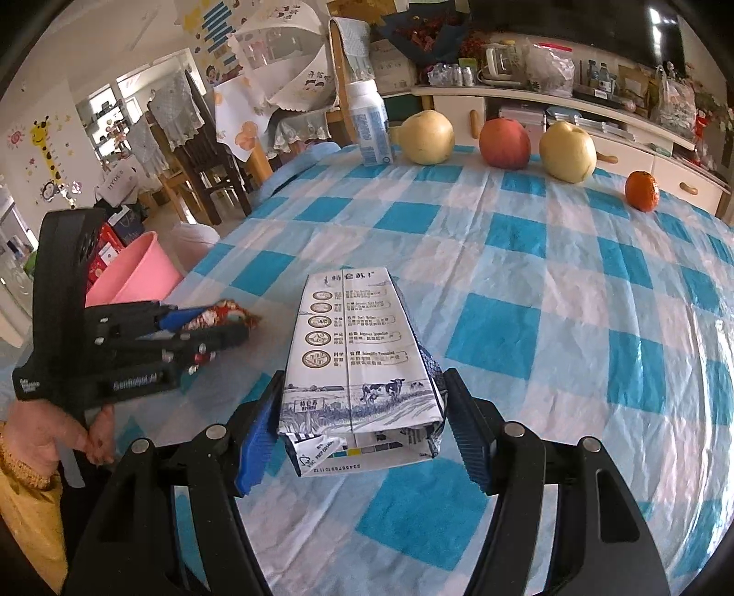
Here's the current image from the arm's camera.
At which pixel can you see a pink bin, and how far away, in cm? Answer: <133, 275>, 25 centimetres
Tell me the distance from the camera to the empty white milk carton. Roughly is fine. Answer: 11 centimetres
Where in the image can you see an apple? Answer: <505, 142>
